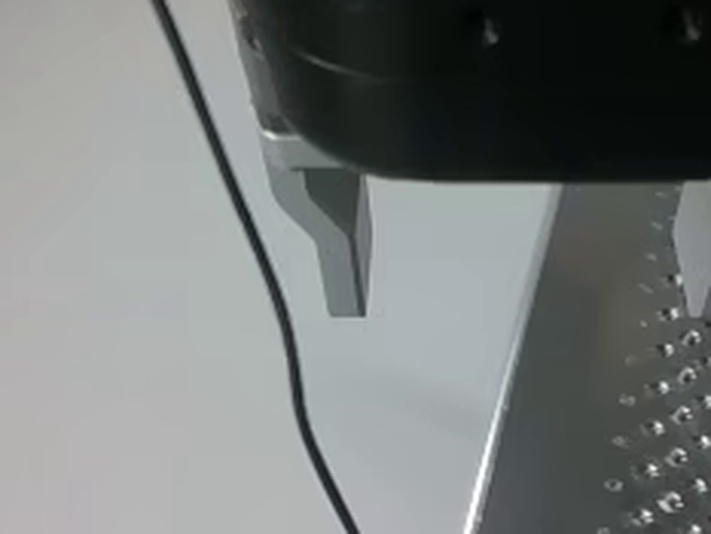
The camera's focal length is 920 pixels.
Prompt: Guess how far the point at x=456, y=315 is from the lens. (in inches)
Response: 16.3

Prompt: Depth of the point at x=431, y=230 from the viewer? (in inches)
Response: 17.4

Prompt: Work out how far the point at x=389, y=352 is from the camera's viewpoint. (in inches)
Response: 15.8

Prompt: Find the distance between the point at x=639, y=209 and the camera. (in inches)
Response: 17.6

Prompt: depth from camera for the point at x=416, y=443
(in inches)
Response: 14.9

Prompt: What's the range from the camera to the point at x=364, y=376? (in inches)
Response: 15.5

Prompt: Depth of the point at x=379, y=318 from the viewer? (in inches)
Response: 16.2

